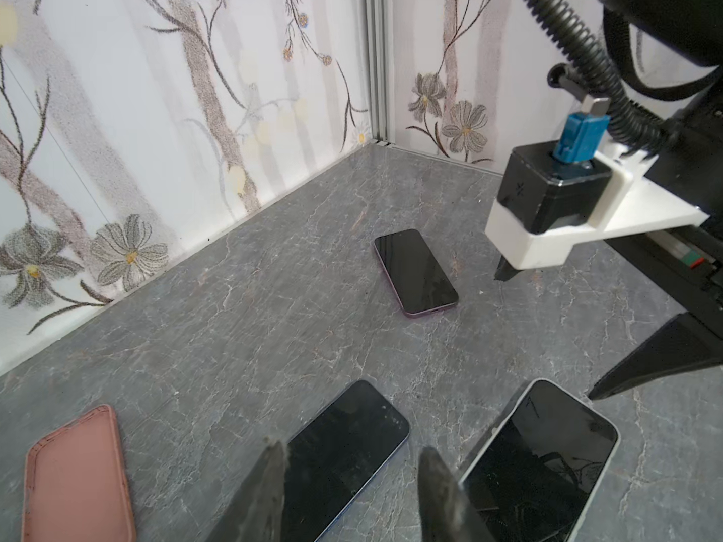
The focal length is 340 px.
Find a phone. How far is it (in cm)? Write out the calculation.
Position in the image: (340, 449)
Edge pixels: (288, 444), (352, 500)
Apparent size = √((352 - 288)² + (500 - 444)²) = 85 px
Real size ≈ 6.9 cm
Depth = focal length · real size / apparent size = 340 · 6.9 / 85 = 27.6 cm
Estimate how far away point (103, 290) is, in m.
0.495
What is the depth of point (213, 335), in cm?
41.2
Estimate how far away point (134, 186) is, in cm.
48.8
